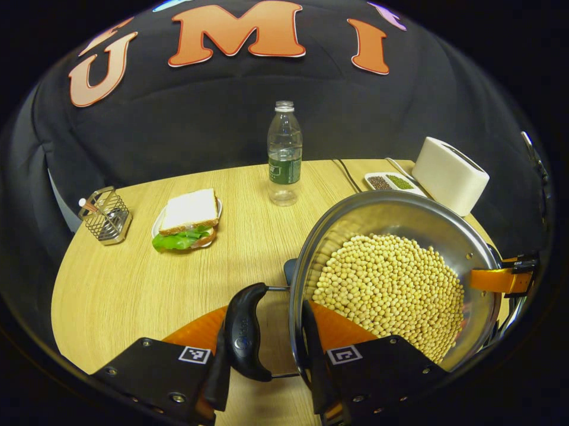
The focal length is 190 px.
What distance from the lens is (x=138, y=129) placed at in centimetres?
35.7

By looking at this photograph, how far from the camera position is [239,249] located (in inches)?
9.44

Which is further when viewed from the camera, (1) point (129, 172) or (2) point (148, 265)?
(1) point (129, 172)

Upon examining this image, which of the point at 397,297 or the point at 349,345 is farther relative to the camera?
the point at 397,297

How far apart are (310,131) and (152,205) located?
439 millimetres

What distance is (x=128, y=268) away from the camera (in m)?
0.200

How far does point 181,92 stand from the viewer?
327 mm

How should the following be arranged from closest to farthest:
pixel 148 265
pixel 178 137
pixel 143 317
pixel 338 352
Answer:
pixel 338 352 < pixel 143 317 < pixel 148 265 < pixel 178 137

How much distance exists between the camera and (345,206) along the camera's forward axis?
0.177m

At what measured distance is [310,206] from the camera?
0.313 meters

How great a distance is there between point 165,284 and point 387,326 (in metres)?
0.264

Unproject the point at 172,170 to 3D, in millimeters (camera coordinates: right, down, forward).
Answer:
(-329, -146, 478)

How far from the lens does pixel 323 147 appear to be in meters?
0.501

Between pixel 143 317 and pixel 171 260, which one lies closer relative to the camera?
pixel 143 317

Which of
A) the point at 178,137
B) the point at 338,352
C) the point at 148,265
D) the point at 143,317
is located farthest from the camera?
the point at 178,137

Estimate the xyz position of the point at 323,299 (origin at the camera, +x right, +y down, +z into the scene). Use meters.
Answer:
(0.040, 0.094, 0.164)

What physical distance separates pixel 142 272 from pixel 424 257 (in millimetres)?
387

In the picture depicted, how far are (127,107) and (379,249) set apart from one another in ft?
2.110

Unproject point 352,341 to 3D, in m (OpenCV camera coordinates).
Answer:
(0.039, 0.077, 0.074)

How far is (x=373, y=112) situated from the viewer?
0.425 m

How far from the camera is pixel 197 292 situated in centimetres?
18.8

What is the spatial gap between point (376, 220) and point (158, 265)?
0.295m

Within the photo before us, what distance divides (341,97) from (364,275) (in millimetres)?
479
